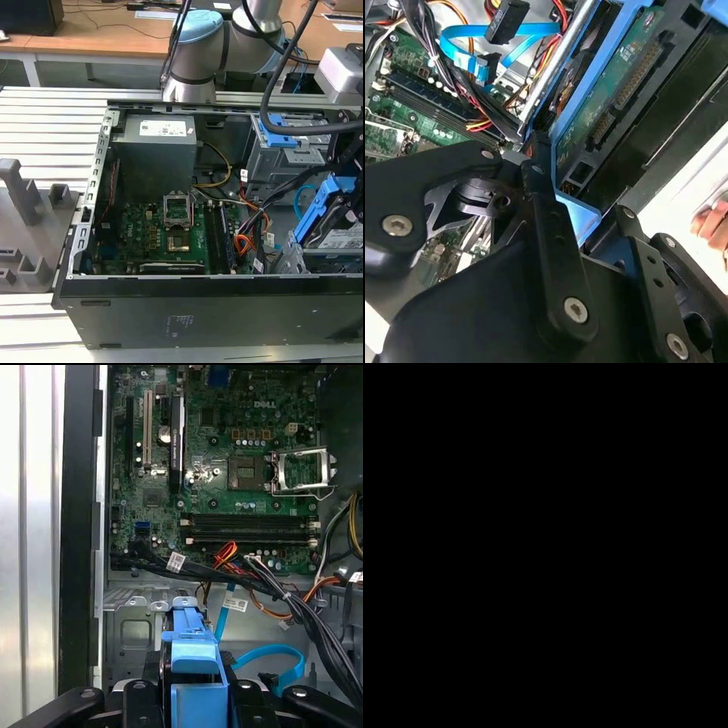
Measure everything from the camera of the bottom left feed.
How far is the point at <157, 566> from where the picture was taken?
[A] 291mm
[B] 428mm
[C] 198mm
A

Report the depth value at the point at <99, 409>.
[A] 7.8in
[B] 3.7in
A

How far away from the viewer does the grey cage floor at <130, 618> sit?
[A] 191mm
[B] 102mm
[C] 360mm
C

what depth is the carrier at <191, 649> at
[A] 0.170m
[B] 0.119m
B

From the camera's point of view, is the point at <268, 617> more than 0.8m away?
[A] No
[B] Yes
A

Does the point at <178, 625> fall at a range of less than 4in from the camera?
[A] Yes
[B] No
B

